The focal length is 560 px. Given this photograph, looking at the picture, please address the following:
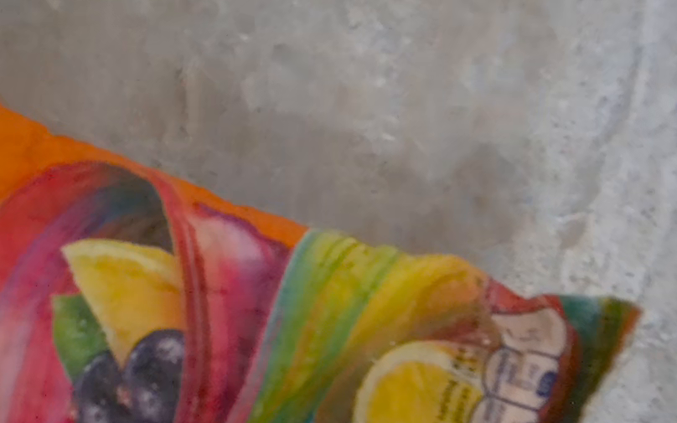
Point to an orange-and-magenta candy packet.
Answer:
(93, 410)

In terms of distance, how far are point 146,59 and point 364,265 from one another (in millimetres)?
56

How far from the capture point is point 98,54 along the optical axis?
10.4 centimetres

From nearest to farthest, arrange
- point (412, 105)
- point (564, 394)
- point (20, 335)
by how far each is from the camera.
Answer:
point (20, 335) → point (564, 394) → point (412, 105)

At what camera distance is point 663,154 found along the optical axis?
13.9 cm

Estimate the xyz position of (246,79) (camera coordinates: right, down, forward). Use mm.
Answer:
(-19, -24, 113)

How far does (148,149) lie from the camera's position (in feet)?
0.352

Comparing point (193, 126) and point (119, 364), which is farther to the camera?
point (193, 126)

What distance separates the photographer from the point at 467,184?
12.7cm

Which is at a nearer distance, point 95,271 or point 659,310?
point 95,271

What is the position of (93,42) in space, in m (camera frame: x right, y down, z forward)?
(-0.047, -0.031, 0.104)

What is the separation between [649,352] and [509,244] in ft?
0.127

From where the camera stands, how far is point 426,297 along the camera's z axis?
9.4cm

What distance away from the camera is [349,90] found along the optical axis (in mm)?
119

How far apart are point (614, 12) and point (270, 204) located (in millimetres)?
75

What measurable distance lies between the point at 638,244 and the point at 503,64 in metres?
0.045

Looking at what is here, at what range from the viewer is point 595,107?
0.134 m

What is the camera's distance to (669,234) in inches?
5.53
